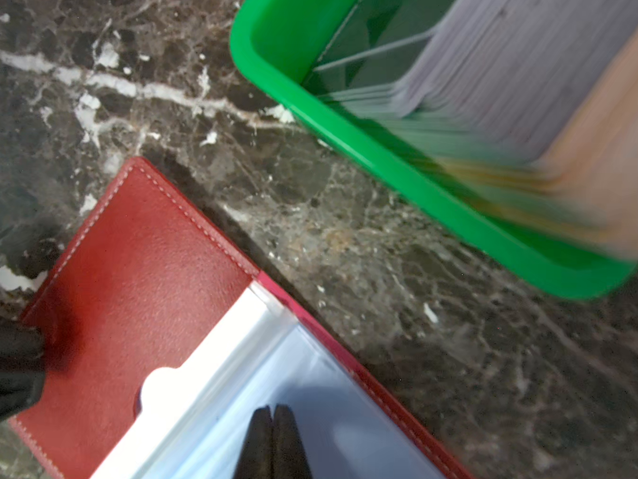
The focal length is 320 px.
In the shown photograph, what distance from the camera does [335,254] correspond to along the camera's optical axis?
11.1cm

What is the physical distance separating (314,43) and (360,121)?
0.119 ft

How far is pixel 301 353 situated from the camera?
107 millimetres

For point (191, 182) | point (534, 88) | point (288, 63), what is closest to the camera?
point (534, 88)

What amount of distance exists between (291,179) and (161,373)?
0.079m

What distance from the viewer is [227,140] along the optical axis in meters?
0.114

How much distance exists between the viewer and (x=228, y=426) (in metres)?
0.105

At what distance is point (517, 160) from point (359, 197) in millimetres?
50

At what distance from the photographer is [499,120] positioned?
6.7cm

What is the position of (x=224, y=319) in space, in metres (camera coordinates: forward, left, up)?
(0.107, 0.033, -0.026)

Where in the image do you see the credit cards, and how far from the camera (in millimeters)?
(508, 69), 67 millimeters

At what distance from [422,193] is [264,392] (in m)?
0.078

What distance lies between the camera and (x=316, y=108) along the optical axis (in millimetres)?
73

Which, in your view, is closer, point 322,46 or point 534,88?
point 534,88

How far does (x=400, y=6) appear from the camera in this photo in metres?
0.080

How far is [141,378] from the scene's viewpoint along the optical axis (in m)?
0.106

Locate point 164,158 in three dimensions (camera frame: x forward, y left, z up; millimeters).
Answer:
(113, 59, 29)

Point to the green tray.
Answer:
[309,92]

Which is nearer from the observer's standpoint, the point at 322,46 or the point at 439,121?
the point at 439,121
